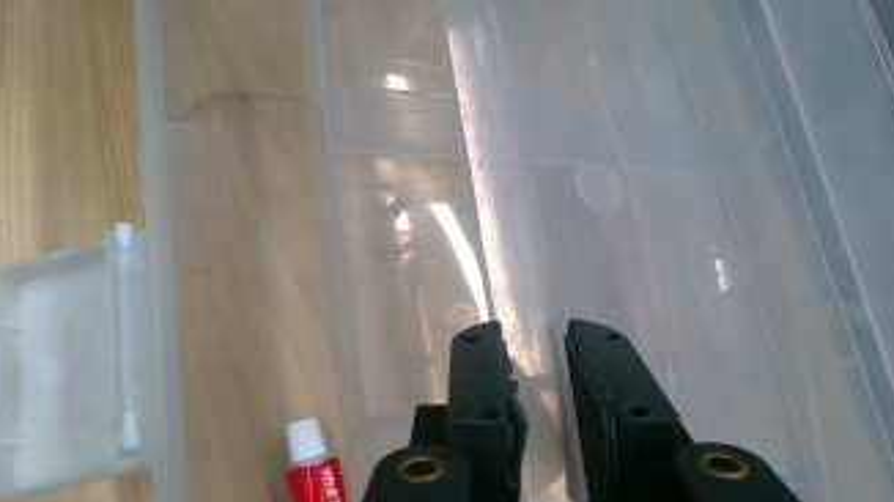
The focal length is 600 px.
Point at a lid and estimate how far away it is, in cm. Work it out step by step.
Pixel: (64, 374)
Opposite edges: (63, 251), (63, 484)
Apparent size = 484 - 251 = 233 px
True size ≈ 6.8 cm
Distance from the camera = focal length × true size / apparent size = 600 × 6.8 / 233 = 17.5 cm
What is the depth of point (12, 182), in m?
0.24
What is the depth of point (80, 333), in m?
0.17
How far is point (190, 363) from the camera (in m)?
0.25
